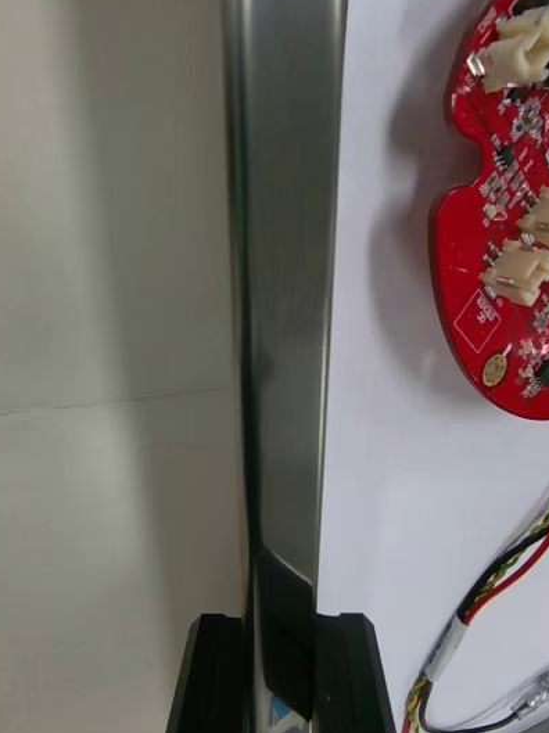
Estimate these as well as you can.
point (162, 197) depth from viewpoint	9.8 cm
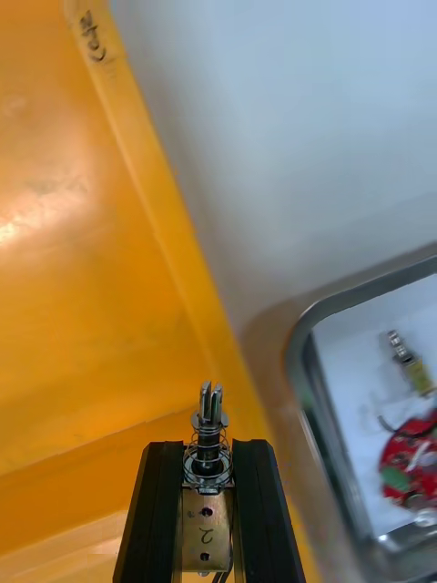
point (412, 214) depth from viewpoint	23.3 cm
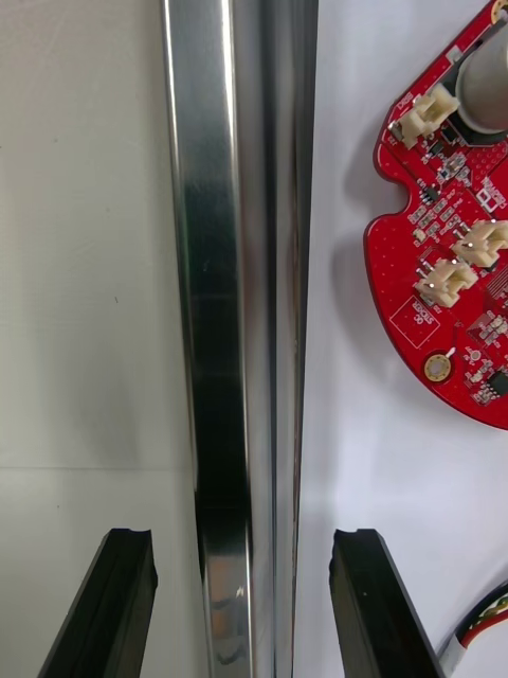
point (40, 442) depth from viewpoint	11.7 cm
